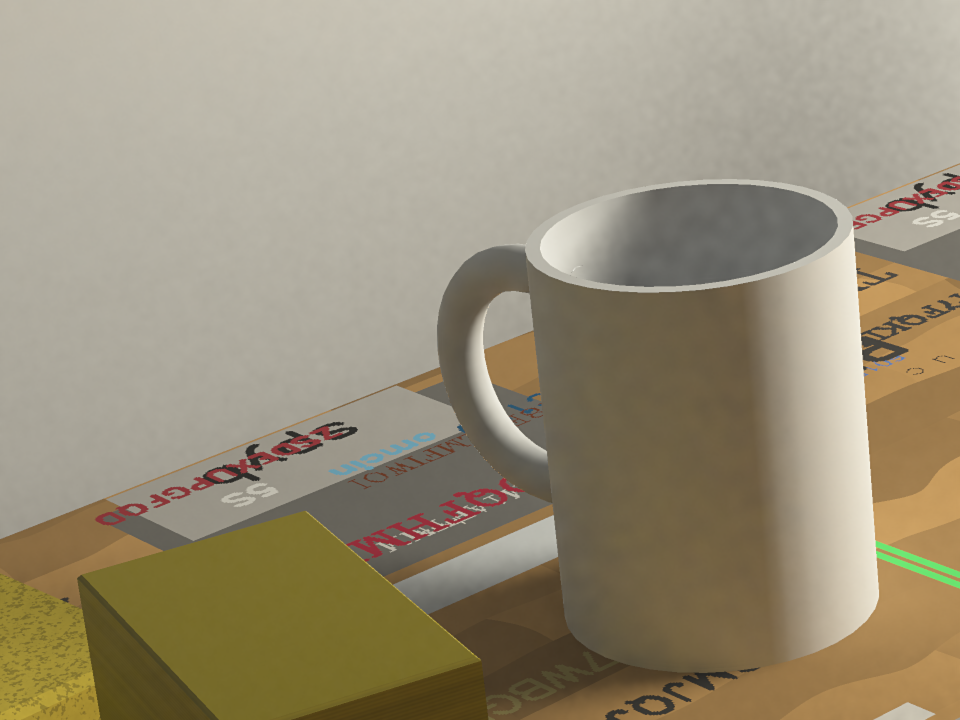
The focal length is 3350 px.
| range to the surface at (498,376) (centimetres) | 82.9 |
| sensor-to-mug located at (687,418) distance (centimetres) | 64.8 |
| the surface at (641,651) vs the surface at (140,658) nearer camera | surface at (140,658) |
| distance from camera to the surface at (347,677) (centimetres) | 52.9 |
